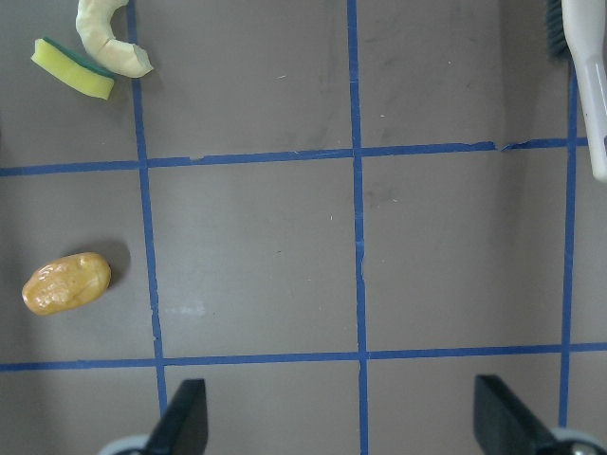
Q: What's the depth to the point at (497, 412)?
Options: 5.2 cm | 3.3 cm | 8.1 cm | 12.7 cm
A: 12.7 cm
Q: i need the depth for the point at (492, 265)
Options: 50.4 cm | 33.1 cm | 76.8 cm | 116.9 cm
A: 50.4 cm
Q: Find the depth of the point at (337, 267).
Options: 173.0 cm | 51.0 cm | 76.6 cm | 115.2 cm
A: 51.0 cm
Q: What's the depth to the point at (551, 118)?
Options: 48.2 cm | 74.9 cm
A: 48.2 cm
